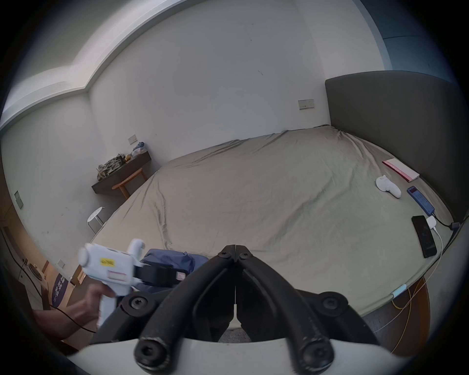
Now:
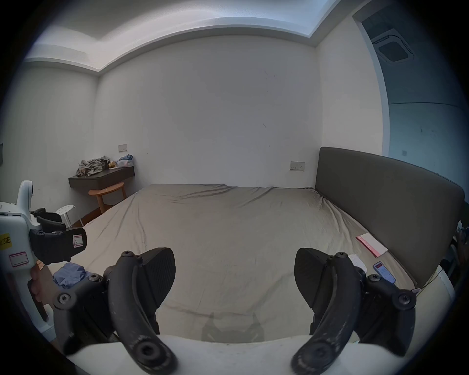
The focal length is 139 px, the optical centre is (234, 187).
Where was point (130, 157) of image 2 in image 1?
[142, 144]
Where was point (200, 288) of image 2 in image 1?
[215, 229]
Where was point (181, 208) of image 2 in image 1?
[197, 168]
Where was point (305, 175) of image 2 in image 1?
[318, 112]
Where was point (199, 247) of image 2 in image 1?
[215, 193]
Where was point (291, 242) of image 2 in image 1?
[310, 171]
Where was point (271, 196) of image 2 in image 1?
[286, 137]
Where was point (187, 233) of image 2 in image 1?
[203, 186]
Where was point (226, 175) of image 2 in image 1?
[236, 130]
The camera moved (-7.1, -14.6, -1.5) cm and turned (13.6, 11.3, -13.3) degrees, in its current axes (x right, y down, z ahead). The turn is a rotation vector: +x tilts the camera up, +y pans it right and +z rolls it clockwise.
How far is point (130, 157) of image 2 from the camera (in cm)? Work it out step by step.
Same point in image 1: (142, 144)
Lens distortion: too large to triangulate
Depth by eye: about 140.8 cm
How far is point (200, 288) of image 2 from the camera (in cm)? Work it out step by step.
Same point in image 1: (215, 229)
Lens distortion: too large to triangulate
Depth by eye: about 40.7 cm
